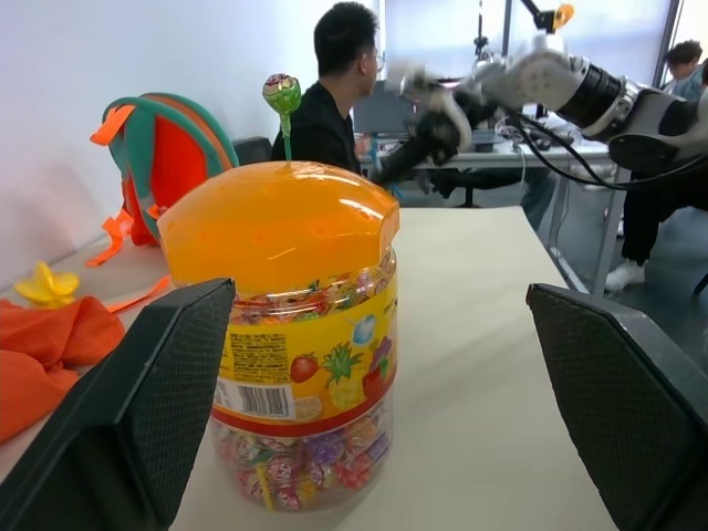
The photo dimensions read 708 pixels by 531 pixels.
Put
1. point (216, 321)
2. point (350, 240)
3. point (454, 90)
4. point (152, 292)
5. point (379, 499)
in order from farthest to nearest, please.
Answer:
point (152, 292)
point (454, 90)
point (379, 499)
point (350, 240)
point (216, 321)

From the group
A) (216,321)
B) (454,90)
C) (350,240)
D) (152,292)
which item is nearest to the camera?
(216,321)

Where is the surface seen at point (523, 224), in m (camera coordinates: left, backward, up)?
(-0.288, -0.733, 0.072)

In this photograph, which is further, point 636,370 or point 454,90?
point 454,90

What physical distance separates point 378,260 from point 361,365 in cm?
6.0

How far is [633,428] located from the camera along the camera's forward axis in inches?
2.59

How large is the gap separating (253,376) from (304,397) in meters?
0.03

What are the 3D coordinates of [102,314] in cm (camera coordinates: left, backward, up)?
(25.8, -44.5, -5.0)

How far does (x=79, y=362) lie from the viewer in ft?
1.36

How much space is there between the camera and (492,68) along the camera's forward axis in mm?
400

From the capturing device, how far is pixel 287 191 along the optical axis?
217mm

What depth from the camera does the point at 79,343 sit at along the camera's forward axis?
0.42 meters

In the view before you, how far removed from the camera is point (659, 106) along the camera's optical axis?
0.39m

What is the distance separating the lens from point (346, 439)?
0.837ft

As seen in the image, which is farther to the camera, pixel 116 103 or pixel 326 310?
pixel 116 103

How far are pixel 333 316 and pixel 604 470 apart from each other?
6.01 inches

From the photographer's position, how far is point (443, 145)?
1.320 ft

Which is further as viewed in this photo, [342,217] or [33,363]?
[33,363]

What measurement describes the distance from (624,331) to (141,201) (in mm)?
672

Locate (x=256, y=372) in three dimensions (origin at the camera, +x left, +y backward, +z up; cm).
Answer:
(4.9, -22.1, -5.4)

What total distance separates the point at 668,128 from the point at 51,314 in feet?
1.97

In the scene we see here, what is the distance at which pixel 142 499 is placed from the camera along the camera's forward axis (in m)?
0.06

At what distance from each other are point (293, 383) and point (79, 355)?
298mm
